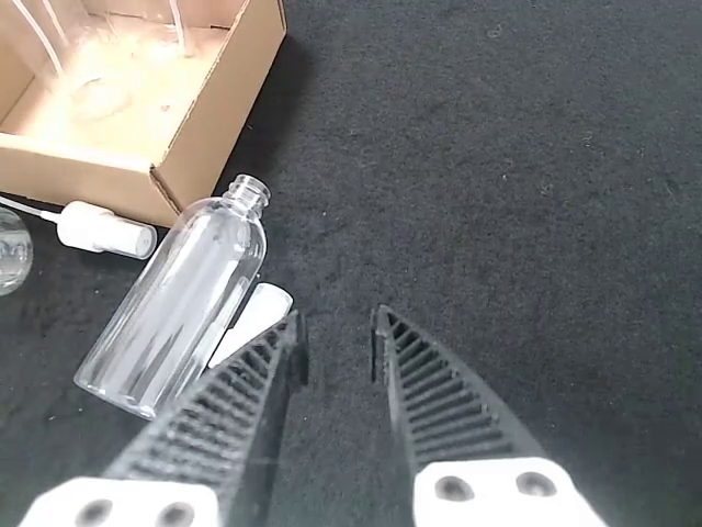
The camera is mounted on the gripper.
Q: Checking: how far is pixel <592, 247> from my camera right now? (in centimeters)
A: 21.2 cm
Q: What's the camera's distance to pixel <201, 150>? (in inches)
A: 8.5 in
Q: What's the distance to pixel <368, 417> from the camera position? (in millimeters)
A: 191 mm
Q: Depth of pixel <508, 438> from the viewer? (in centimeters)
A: 8.6 cm
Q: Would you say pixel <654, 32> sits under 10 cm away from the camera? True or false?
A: false
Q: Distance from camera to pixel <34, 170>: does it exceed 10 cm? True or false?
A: true
